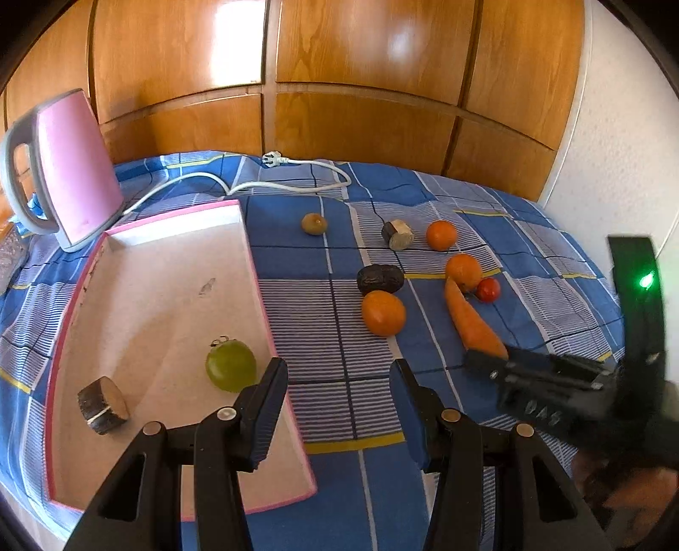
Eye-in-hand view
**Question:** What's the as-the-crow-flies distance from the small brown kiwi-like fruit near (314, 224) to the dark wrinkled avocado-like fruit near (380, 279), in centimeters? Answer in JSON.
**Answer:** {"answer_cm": 11.5}

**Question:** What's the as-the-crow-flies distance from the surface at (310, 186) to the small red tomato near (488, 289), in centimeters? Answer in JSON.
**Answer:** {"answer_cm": 27.2}

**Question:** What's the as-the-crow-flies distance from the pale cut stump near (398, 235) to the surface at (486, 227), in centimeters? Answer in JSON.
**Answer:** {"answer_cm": 20.3}

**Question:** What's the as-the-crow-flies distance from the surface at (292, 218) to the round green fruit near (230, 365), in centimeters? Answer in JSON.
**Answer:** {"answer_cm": 21.1}

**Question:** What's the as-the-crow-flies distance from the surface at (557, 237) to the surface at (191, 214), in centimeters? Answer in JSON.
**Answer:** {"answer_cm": 66.6}

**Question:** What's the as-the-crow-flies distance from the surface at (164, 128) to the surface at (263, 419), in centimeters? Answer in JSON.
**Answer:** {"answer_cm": 53.8}

